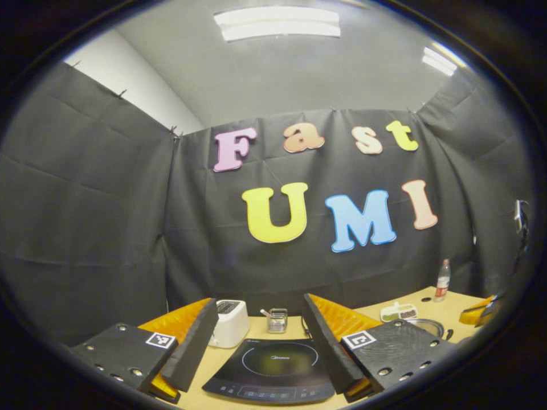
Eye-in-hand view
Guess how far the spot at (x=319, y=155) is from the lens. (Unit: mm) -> It's 1045 mm away.
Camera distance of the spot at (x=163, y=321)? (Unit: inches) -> It's about 3.3 in away.
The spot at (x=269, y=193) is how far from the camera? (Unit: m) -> 1.005 m, roughly.
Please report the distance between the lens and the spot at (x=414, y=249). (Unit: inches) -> Estimated at 31.7 in.
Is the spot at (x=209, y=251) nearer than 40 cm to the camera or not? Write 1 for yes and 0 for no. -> 0
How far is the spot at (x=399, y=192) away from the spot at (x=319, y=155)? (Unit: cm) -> About 55.9 cm, straight-line.
